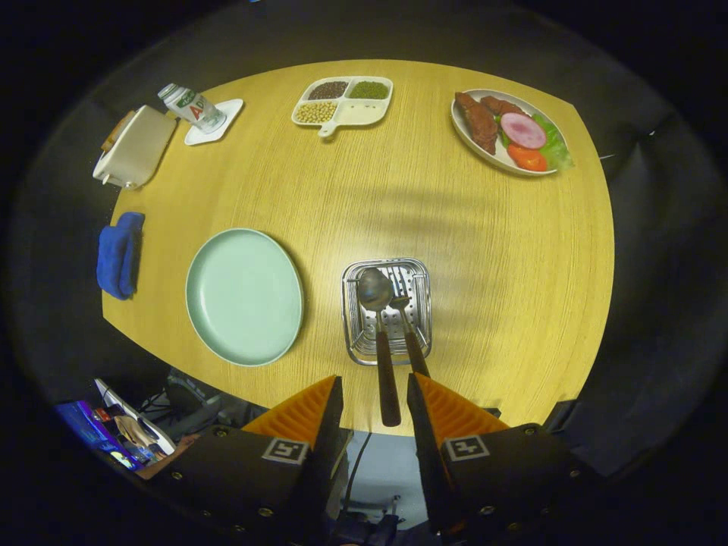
| the bench near x=485, y=227 depth (from camera) | 290 mm. |
| the surface at x=297, y=287 observed depth | 297 mm. |
| distance from camera to the surface at x=228, y=423 | 1096 mm. |
| depth order the surface at x=491, y=431 vs the surface at x=531, y=261 - farther | The surface at x=531, y=261. |
| 3D dist the surface at x=491, y=431 to the bench near x=485, y=227 | 282 mm. |
